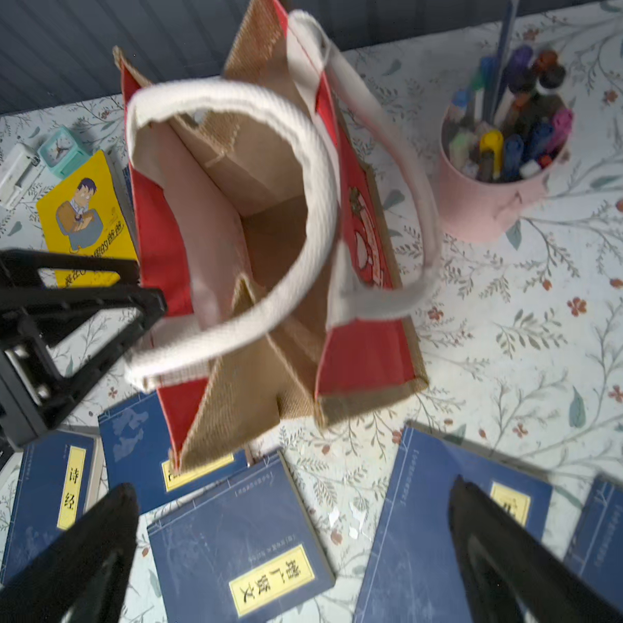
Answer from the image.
To point directly at the pink pen cup near x=491, y=199, which way does the arm need to shift in the wrist camera view, upward or downward? Return JSON.
Answer:
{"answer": "up"}
Say the depth of the pink pen cup near x=491, y=199. Report lengths in centimeters. Return JSON.
Answer:
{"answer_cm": 28.6}
Can you confirm the pink pen cup near x=491, y=199 lies to the right of the end effector? Return JSON.
Answer:
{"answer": true}
